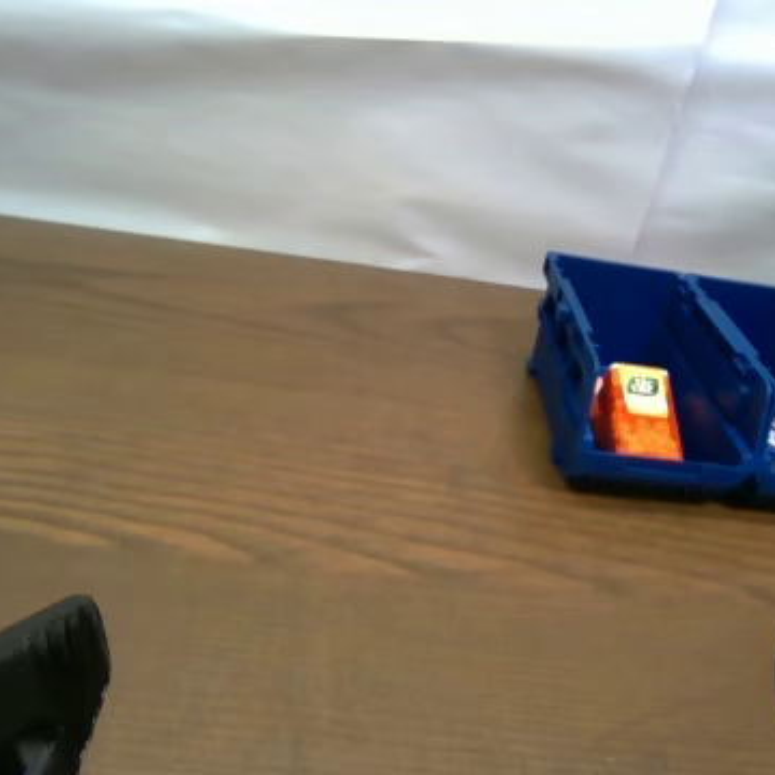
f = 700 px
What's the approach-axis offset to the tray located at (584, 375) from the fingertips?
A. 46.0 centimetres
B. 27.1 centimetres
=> B
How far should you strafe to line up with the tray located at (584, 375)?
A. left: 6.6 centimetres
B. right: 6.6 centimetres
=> B
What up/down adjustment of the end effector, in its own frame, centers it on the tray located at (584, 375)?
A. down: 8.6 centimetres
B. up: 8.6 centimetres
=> A
